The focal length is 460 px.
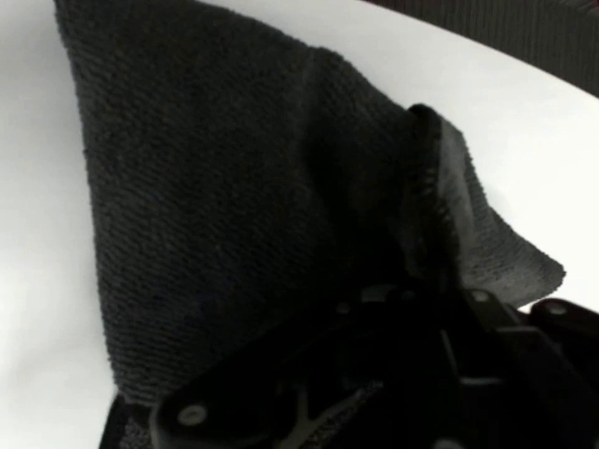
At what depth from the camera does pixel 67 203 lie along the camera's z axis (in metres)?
0.146

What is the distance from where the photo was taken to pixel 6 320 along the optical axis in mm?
142

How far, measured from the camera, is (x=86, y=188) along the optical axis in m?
0.148

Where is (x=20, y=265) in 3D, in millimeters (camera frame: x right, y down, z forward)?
(-83, 12, 143)

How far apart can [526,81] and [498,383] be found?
0.176m

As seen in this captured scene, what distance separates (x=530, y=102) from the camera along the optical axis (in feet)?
0.719

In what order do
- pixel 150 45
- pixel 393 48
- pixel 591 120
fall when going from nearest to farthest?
pixel 150 45, pixel 393 48, pixel 591 120

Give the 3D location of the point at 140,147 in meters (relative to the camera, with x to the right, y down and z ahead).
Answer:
(-0.044, -0.021, 0.131)

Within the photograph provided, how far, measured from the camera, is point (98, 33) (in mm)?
125

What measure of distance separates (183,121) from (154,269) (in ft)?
0.142

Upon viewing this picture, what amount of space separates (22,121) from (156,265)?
0.059 m

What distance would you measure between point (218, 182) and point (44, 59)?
62mm

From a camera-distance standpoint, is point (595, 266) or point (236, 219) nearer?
point (236, 219)

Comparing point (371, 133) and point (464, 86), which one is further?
point (464, 86)

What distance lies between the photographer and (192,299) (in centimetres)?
13.5

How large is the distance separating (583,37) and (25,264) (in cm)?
159.8

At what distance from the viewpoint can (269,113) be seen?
0.143 meters

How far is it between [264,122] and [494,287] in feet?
0.319

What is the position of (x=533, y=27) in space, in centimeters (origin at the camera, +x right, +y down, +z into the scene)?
(65.0, -54.8, 123.6)

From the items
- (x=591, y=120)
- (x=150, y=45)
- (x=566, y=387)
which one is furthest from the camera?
(x=591, y=120)

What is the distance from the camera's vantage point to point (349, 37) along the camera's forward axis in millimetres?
178

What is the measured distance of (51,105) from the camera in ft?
0.467

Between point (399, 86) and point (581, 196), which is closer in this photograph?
point (399, 86)
